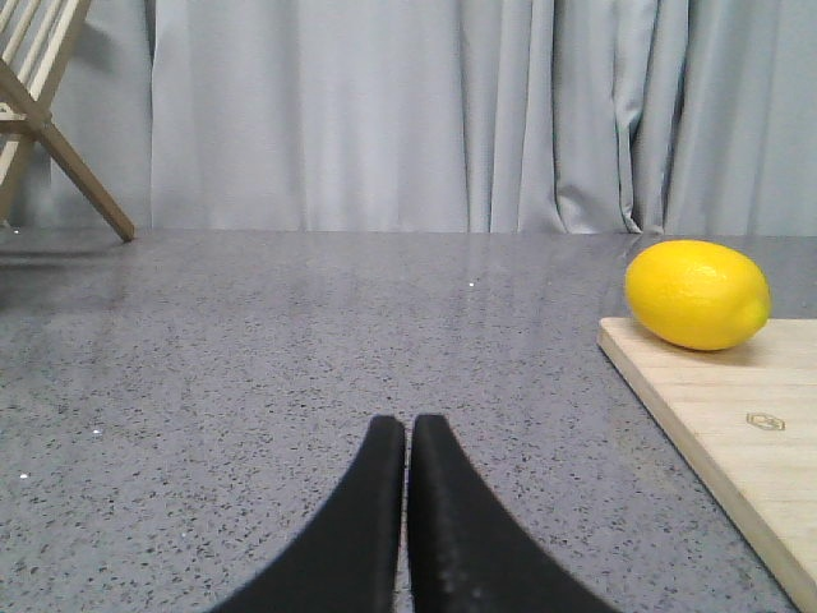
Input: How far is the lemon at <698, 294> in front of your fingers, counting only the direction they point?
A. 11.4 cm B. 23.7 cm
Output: B
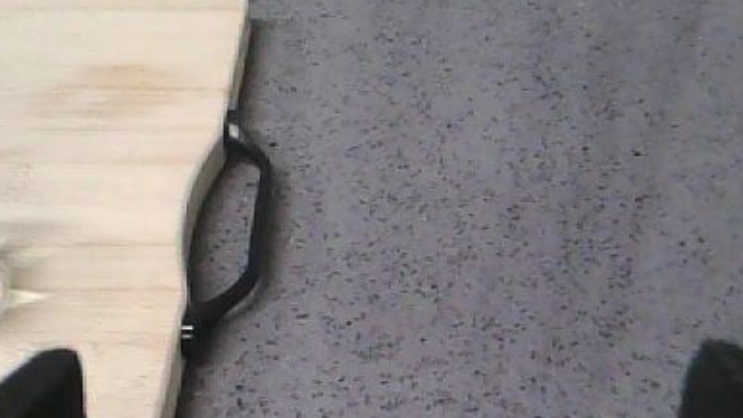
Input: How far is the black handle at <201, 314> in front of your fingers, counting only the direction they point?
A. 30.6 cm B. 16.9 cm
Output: B
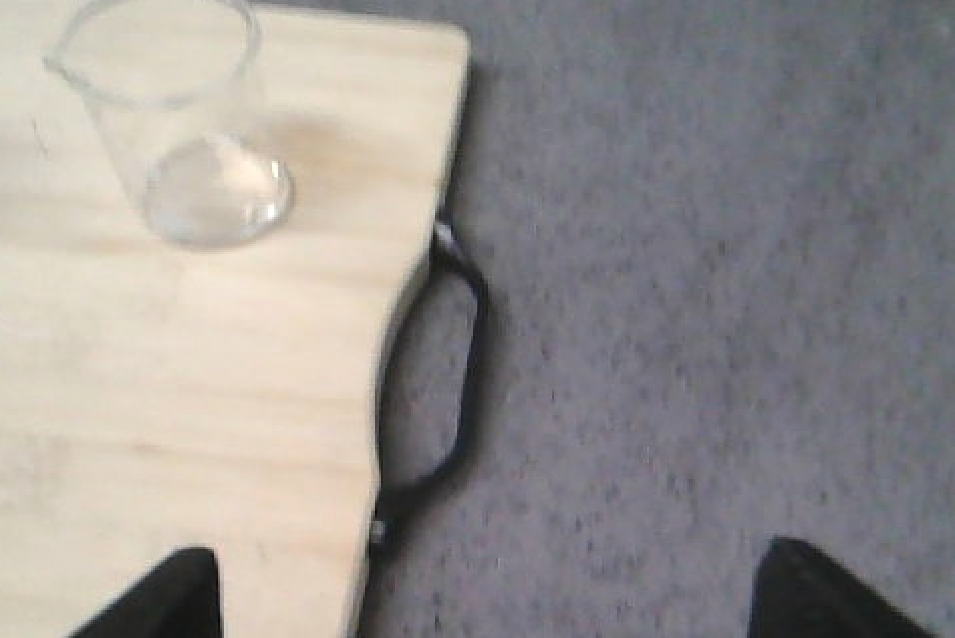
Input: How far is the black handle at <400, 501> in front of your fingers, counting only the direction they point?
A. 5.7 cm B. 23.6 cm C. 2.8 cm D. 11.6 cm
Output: D
